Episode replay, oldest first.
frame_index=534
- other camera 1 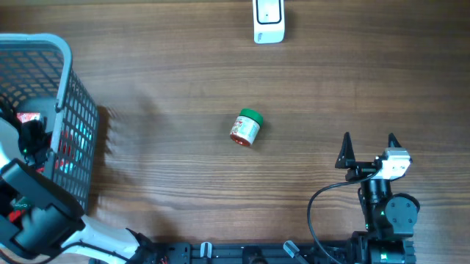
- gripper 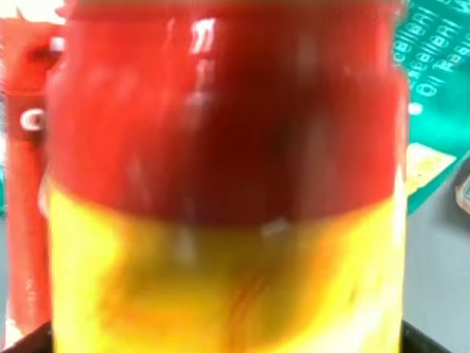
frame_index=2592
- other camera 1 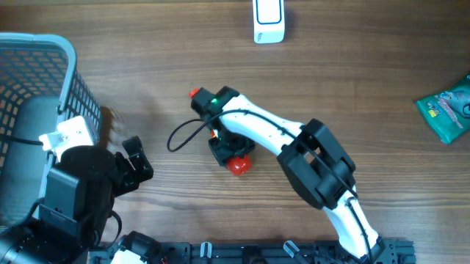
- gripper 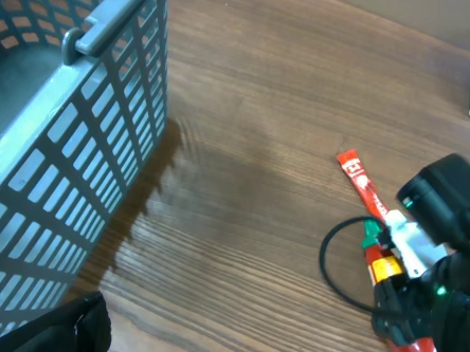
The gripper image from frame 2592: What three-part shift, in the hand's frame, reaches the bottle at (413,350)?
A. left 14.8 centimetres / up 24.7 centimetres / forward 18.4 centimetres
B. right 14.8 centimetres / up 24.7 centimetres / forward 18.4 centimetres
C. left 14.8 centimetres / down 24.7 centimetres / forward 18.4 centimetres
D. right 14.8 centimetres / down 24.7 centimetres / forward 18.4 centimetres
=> D. right 14.8 centimetres / down 24.7 centimetres / forward 18.4 centimetres
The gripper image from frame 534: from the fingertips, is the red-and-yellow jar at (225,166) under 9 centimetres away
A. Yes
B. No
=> A. Yes
